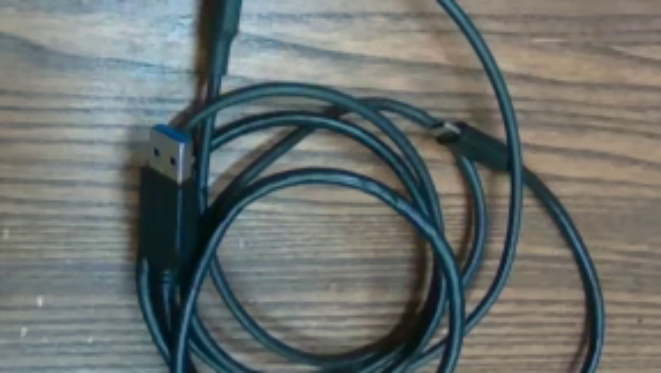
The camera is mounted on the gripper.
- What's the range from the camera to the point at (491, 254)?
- 0.270 metres
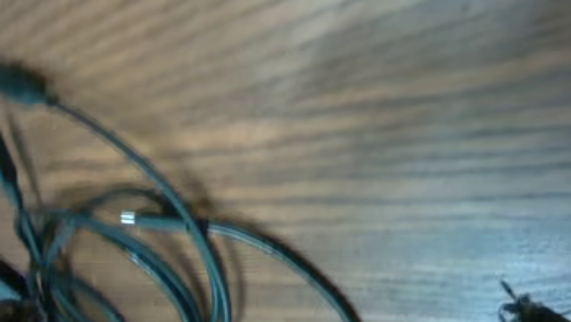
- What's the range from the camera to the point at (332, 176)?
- 0.195 metres
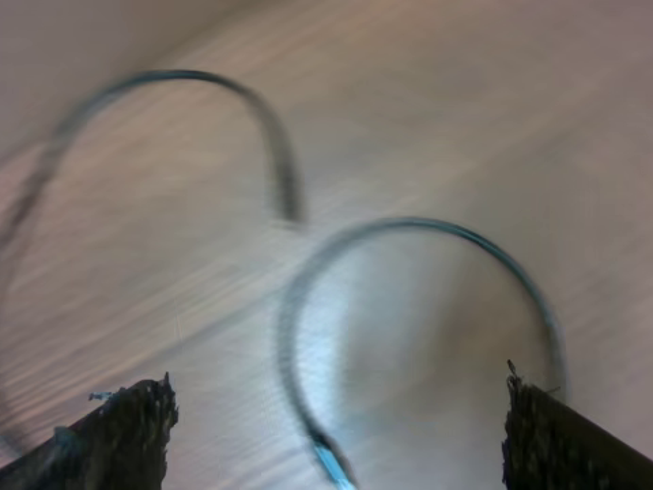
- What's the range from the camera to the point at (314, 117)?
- 0.274 metres
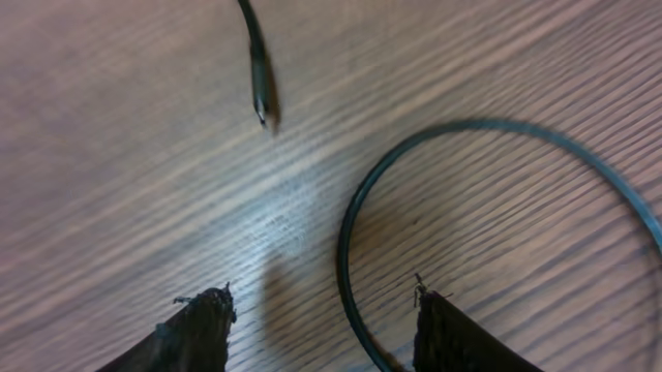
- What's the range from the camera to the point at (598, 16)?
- 0.162 metres
